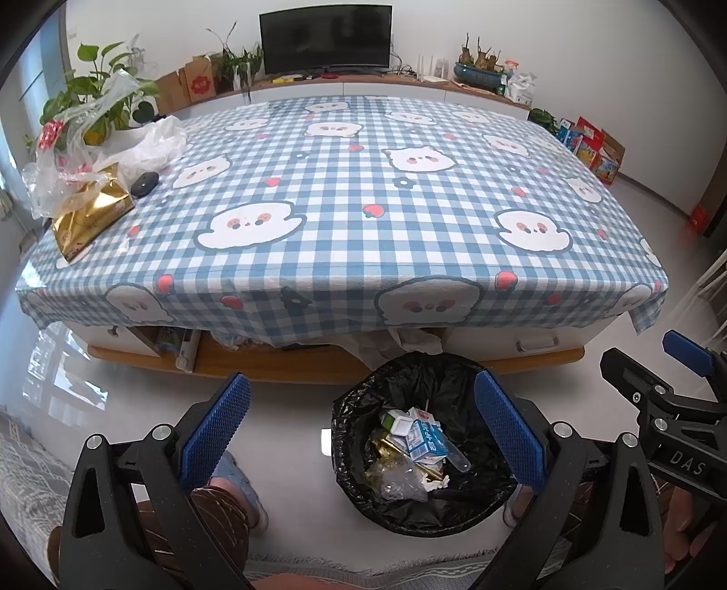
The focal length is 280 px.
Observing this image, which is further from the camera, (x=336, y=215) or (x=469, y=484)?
(x=469, y=484)

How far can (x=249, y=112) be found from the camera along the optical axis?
20.81 inches

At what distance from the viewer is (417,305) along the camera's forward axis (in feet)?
0.88

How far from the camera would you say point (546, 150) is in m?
0.46

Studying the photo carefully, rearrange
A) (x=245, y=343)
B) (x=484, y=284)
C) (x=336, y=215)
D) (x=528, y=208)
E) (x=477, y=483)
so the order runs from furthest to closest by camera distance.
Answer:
(x=245, y=343)
(x=477, y=483)
(x=528, y=208)
(x=336, y=215)
(x=484, y=284)

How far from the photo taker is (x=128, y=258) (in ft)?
0.83

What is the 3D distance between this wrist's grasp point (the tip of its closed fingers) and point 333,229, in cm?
18.0

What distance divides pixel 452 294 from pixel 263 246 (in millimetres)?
189

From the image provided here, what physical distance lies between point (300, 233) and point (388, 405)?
0.34 meters

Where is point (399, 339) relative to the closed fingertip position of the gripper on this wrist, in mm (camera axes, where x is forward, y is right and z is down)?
(265, 55, 24)

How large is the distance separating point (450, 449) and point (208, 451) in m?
0.52

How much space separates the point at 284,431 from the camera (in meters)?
0.58

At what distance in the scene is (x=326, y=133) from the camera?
420mm

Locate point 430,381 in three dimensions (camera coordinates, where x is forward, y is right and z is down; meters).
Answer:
(0.458, 0.119, 0.144)

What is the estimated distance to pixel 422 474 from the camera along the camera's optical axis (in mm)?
440

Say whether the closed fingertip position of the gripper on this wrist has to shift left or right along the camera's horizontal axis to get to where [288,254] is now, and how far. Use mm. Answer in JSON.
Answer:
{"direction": "left", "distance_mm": 68}

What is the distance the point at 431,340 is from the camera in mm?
399

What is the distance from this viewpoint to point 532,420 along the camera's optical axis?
0.07 meters

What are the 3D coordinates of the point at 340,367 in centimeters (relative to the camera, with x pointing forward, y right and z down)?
(50.2, -3.8, 12.7)

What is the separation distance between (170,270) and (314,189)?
0.621 feet

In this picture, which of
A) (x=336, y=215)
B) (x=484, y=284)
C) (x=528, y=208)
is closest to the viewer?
(x=484, y=284)

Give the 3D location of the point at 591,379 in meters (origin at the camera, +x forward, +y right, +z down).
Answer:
(0.626, 0.724, 0.256)

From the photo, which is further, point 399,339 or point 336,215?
point 399,339

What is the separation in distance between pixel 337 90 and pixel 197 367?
1473 millimetres

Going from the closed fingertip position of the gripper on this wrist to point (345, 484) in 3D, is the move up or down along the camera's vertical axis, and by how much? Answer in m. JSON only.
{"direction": "down", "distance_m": 0.206}

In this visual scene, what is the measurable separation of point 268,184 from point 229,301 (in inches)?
6.64
